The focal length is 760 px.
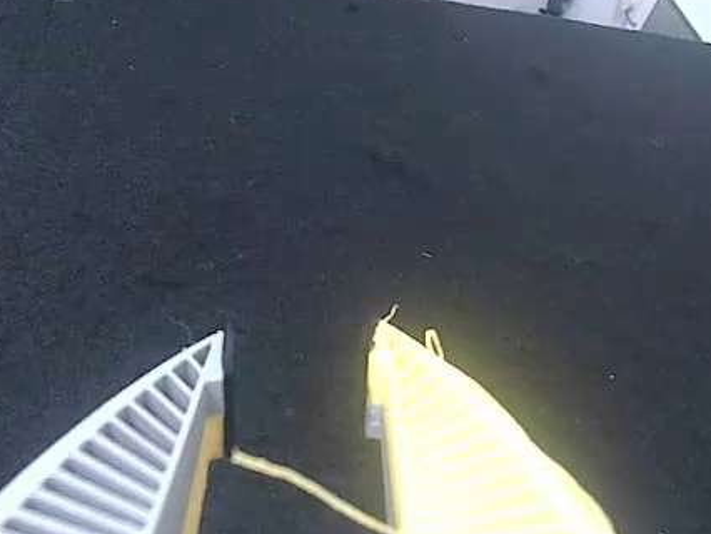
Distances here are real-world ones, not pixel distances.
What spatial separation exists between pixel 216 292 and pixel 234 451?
5.8cm

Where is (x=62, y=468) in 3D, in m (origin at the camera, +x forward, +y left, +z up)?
(0.093, 0.036, -0.025)

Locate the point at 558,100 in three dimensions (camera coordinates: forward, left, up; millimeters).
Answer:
(375, -99, 81)

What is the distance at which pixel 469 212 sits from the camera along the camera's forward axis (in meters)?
0.308

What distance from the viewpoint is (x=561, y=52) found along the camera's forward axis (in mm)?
408

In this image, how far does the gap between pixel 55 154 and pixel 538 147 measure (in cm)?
20.7

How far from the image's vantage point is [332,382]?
0.240 meters

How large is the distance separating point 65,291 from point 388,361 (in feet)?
0.504

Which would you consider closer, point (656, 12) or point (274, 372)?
point (274, 372)

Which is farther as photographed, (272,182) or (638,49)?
(638,49)

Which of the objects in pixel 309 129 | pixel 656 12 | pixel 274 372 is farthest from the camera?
pixel 656 12

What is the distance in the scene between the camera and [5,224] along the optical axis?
256mm

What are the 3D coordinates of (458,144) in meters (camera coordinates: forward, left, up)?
(0.337, -0.045, 0.054)

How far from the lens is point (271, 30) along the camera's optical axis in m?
0.367

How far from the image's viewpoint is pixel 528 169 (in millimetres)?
335

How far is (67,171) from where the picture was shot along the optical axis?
0.278 meters

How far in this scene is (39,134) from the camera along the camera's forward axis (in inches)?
11.38

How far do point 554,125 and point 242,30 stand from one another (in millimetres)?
156

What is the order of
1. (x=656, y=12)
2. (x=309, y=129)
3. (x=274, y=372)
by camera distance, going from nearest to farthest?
(x=274, y=372) → (x=309, y=129) → (x=656, y=12)

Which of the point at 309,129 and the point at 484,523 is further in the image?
the point at 309,129

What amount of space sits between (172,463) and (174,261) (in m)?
0.171

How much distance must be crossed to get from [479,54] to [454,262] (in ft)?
0.498

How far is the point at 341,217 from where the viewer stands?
0.290 metres
